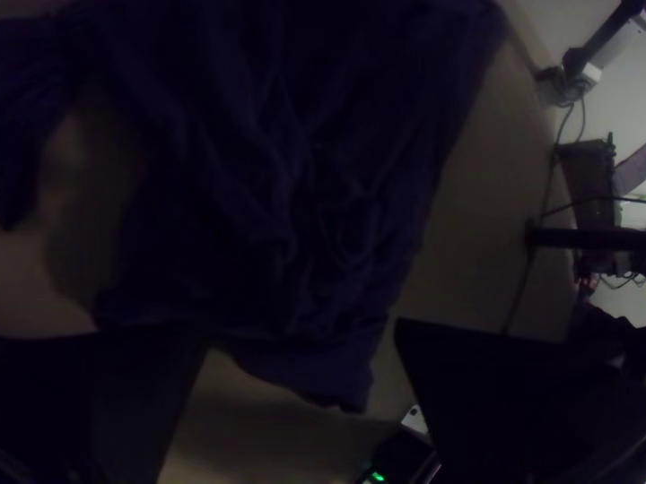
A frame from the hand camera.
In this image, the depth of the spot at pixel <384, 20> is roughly 22.5 cm.
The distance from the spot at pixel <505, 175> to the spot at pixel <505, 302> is 16.7 cm.
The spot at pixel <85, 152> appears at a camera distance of 14.2 cm.
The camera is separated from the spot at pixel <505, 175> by 35.1 cm.
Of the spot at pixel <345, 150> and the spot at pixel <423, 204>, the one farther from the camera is the spot at pixel <423, 204>.
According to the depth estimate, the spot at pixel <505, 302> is 35.7 cm from the camera.
